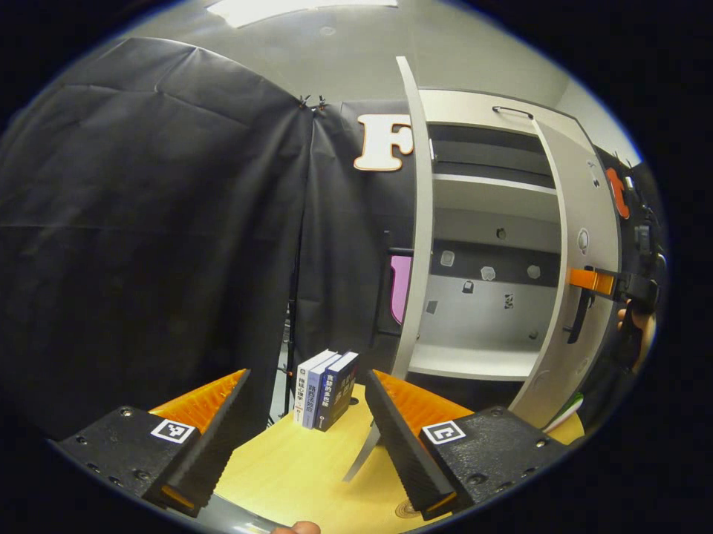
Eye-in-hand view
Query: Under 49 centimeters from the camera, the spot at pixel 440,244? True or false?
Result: False
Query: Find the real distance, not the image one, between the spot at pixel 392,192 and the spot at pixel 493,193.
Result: 37.8 centimeters
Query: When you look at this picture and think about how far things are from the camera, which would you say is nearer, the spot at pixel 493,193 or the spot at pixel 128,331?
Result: The spot at pixel 128,331
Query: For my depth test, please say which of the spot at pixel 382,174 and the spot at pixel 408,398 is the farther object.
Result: The spot at pixel 382,174
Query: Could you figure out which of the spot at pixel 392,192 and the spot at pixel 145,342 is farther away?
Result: The spot at pixel 392,192
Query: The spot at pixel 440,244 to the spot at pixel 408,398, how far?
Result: 64.5 centimeters
